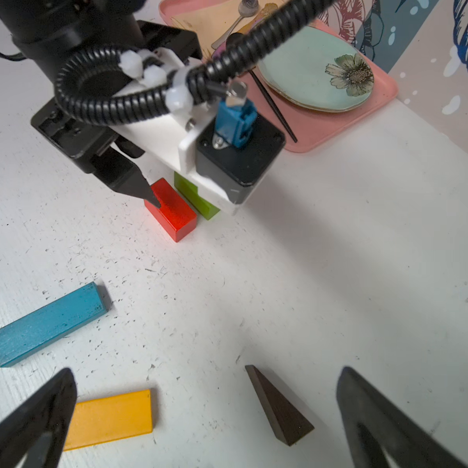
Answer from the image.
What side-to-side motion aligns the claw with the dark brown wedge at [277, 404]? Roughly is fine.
right 56 mm
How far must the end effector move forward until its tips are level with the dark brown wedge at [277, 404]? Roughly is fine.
72 mm
